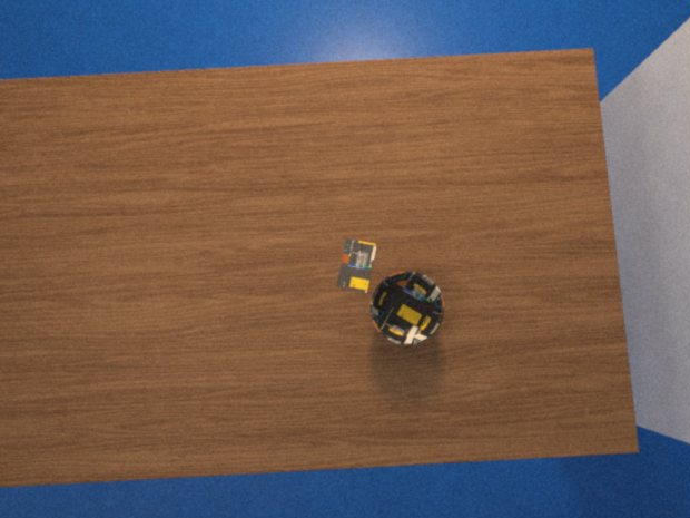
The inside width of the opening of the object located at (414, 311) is 5 inches.
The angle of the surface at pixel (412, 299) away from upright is 89°.
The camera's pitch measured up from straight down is 8°.
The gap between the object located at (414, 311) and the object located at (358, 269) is 1 inch.
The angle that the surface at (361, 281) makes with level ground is 0°.
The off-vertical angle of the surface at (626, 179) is 0°.
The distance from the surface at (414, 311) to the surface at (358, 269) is 5 inches.
